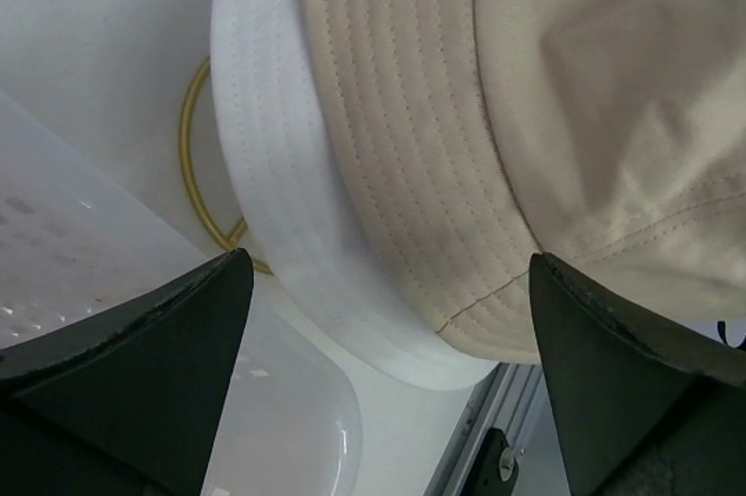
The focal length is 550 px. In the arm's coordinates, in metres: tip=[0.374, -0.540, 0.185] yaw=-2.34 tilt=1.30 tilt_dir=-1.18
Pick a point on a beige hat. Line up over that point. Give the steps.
Beige hat: at (594, 68)
Where the gripper would land: (267, 266)
Gap right in the image ≈ 0.024 m
Gap up in the image ≈ 0.053 m
Image right, in the arm's axes = (cos(yaw), sin(yaw)) = (cos(-2.34), sin(-2.34)) = (-0.696, -0.718)
Image up, in the arm's axes = (-sin(yaw), cos(yaw)) = (0.718, -0.696)
Move = gap right * image right + gap up * image up = 0.024 * (-0.696, -0.718) + 0.053 * (0.718, -0.696) = (0.021, -0.054) m
Goal = tip + move = (0.374, -0.540) + (0.021, -0.054) = (0.395, -0.594) m
Distance to move = sqrt(0.021^2 + (-0.054)^2) = 0.058 m
Lined up already (within 0.02 m)? 0.058 >= 0.02, so no
